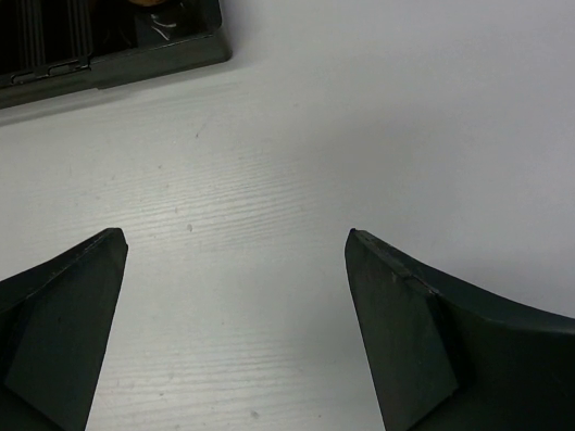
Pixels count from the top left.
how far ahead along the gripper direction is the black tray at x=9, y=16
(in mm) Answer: 238
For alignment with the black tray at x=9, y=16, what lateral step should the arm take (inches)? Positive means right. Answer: -7.2
